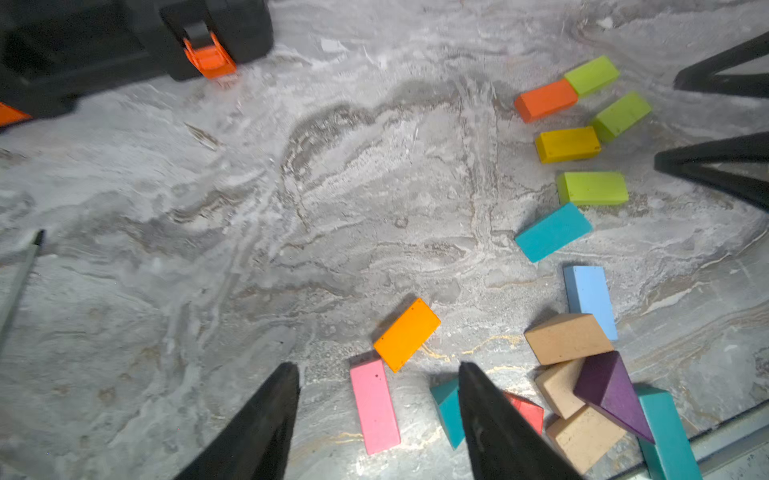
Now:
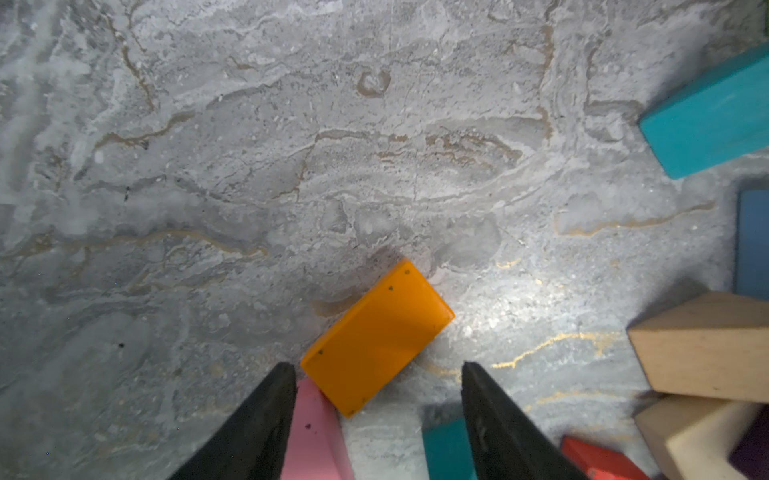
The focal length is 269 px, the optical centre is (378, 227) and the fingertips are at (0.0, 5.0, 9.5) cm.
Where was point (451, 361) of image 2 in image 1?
[442, 350]
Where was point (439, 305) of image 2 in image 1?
[435, 319]
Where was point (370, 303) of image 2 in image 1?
[404, 316]
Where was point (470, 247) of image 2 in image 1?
[446, 293]
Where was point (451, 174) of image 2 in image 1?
[436, 260]
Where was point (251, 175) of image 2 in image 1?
[348, 261]
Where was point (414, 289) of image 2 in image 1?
[424, 310]
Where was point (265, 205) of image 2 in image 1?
[354, 274]
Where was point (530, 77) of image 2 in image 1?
[466, 220]
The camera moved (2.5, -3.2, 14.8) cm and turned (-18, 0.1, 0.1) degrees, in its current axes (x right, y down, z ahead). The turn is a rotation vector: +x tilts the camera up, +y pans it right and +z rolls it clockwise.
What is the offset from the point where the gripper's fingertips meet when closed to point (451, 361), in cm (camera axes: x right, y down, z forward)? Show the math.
Match in image 1: (442, 350)
Lens distortion: small
Corrected for the turn = (442, 350) rotated by (18, -0.1, -0.1) degrees = (436, 258)
Disparity in y = 258 - 361 = -103 px
Pixels from centre = 258 - 227 = 31 px
Depth = (focal length * move down - pixels from centre * move ahead) / disparity = (269 * (-3.2) - 31 * 14.8) / (-103) = (-860.8 - 458.8) / (-103) = -1319.6 / (-103) = 12.8 cm
Right of the camera ~ 3.4 cm
Down from the camera ~ 6.0 cm
From the fingertips = (right, down, depth) - fingertips = (3.4, 6.0, 12.8) - (0.0, 5.0, 9.5) = (3.4, 1.0, 3.3) cm
Between the fingers? no
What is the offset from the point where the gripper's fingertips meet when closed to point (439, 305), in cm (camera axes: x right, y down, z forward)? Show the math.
Match in image 1: (435, 319)
Lens distortion: small, but non-square pixels can throw off triangulation
Estimated depth ~ 10.5 cm
Right of the camera = (x - centre x) * depth / focal length = (439 - 378) * 10.5 / 269 = 2.4 cm
Down from the camera = (y - centre y) * depth / focal length = (305 - 227) * 10.5 / 269 = 3.0 cm
From the fingertips = (right, down, depth) - fingertips = (2.4, 3.0, 10.5) - (0.0, 5.0, 9.5) = (2.4, -2.0, 1.0) cm
Between the fingers? no
